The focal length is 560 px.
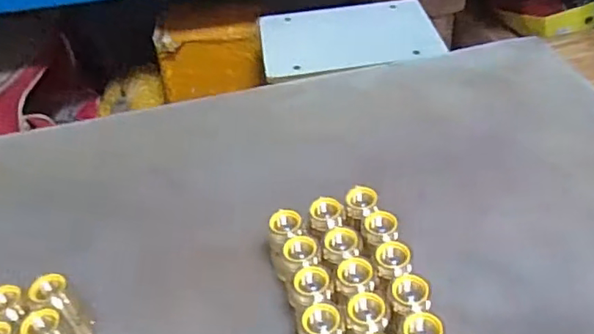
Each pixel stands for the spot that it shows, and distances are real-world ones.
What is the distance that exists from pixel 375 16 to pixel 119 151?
663 millimetres

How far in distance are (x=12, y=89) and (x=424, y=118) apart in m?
1.079

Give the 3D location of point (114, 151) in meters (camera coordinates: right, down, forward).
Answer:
(-0.196, -0.017, 0.617)

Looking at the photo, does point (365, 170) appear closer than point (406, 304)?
No

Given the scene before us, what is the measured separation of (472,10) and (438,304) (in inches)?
56.11

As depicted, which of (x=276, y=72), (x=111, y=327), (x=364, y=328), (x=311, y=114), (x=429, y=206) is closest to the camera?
(x=364, y=328)

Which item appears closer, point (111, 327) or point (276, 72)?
point (111, 327)

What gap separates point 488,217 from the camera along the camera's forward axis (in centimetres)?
51.1

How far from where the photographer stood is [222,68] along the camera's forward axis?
137.5 cm

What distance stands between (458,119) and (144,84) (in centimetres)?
110.9

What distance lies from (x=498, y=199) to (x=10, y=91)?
119.4 centimetres

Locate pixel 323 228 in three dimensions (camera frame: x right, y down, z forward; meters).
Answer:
(0.022, 0.050, 0.455)

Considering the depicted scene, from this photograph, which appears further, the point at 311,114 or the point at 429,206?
the point at 311,114

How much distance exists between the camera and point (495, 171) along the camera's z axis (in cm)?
54.4

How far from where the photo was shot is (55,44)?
1.560 m

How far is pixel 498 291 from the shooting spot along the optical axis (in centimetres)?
45.2

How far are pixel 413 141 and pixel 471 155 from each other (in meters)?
0.065

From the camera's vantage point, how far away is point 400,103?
2.154 ft

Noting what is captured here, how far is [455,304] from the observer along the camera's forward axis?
0.446 m

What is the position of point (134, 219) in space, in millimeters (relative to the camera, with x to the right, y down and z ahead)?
(-159, 52, 560)

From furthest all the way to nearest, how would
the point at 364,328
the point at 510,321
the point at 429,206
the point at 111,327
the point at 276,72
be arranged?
the point at 276,72 > the point at 429,206 > the point at 111,327 > the point at 510,321 > the point at 364,328

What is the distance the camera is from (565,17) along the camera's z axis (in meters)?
1.490

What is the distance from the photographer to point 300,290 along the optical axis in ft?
1.326
